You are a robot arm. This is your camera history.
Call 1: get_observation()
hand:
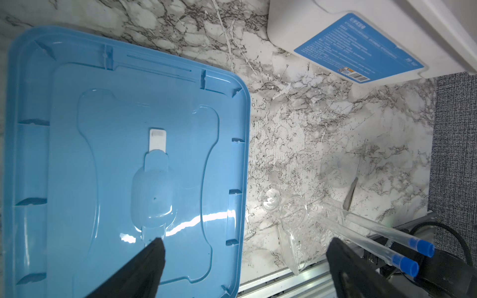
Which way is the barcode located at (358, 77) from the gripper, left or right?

Right.

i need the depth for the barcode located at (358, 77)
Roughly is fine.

Roughly 32 cm.

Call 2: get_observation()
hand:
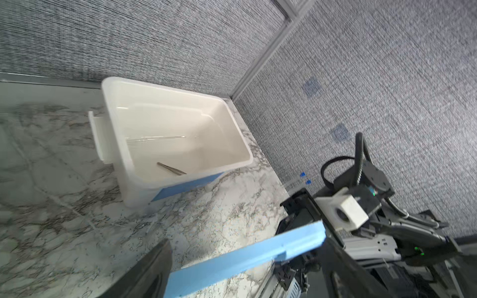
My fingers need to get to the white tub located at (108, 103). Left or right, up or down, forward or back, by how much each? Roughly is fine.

Left 24 cm; up 3 cm; forward 25 cm.

